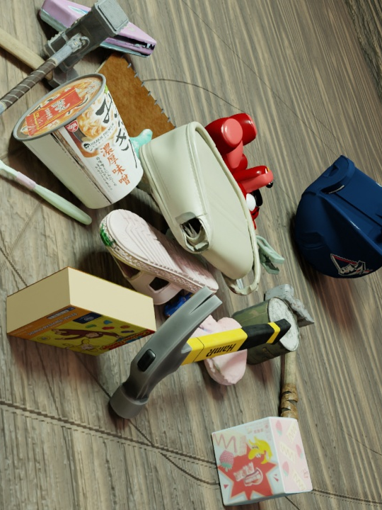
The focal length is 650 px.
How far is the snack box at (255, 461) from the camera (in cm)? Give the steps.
Opposite edges: (217, 468), (304, 451)
True size ≈ 11.6 cm
Apparent size = √((304 − 217)² + (468 − 451)²) = 89 px
Depth = focal length × true size ÷ apparent size = 650 × 11.6 ÷ 89 = 84.7 cm
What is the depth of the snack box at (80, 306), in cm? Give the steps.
Opposite edges: (8, 295), (155, 331)
True size ≈ 15.6 cm
Apparent size = √((155 − 8)² + (331 − 295)²) = 151 px
Depth = focal length × true size ÷ apparent size = 650 × 15.6 ÷ 151 = 67.2 cm
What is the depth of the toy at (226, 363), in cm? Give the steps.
Opposite edges: (225, 317), (225, 385)
True size ≈ 9.6 cm
Apparent size = 385 − 317 = 68 px
Depth = focal length × true size ÷ apparent size = 650 × 9.6 ÷ 68 = 91.8 cm
